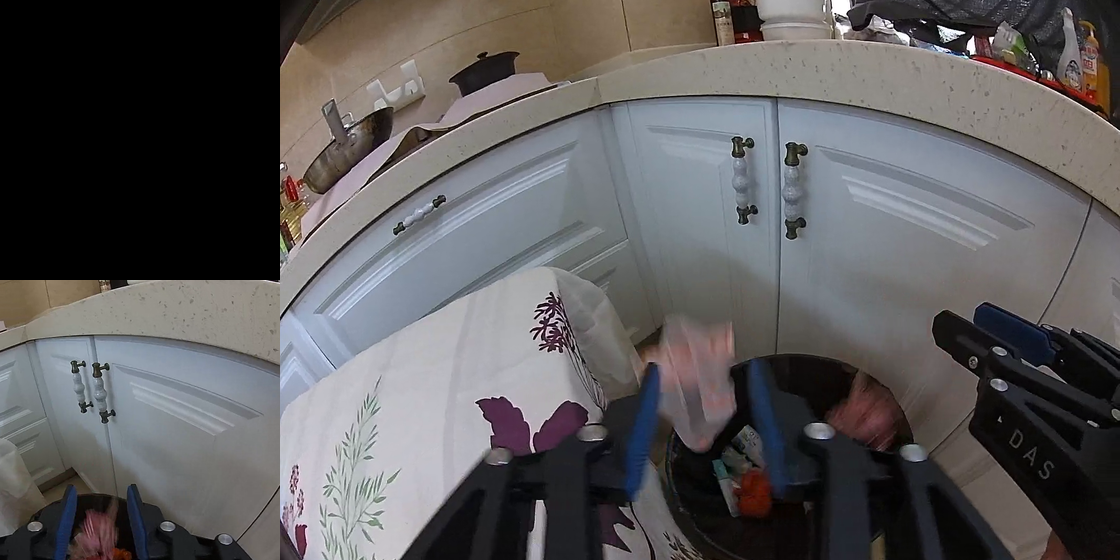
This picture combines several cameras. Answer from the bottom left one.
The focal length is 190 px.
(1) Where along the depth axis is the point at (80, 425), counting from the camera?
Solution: 55.1 centimeters
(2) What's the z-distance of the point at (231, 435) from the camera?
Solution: 20.5 centimeters
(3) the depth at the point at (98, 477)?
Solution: 62.5 centimeters
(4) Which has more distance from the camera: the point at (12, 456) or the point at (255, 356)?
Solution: the point at (12, 456)
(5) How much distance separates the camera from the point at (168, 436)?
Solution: 28.9 centimeters
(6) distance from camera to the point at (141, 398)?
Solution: 30.3 centimeters
